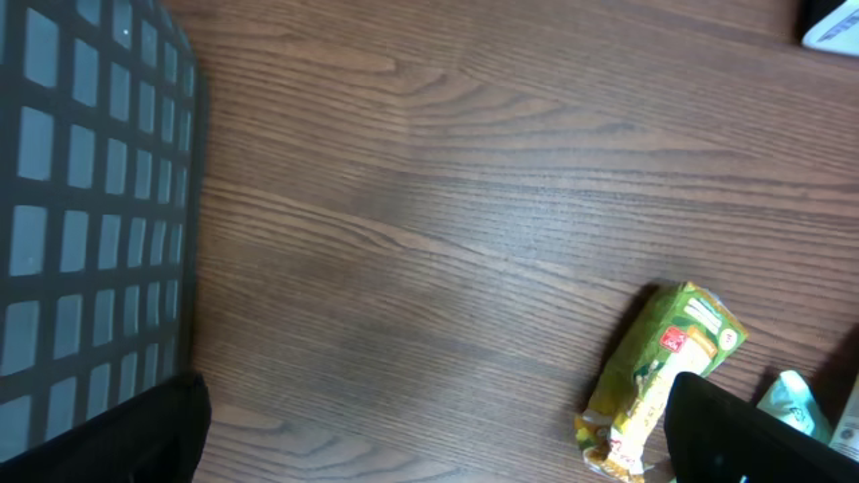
Measured from the fingertips, the yellow-green packet at (685, 334) is 24.4 cm away.
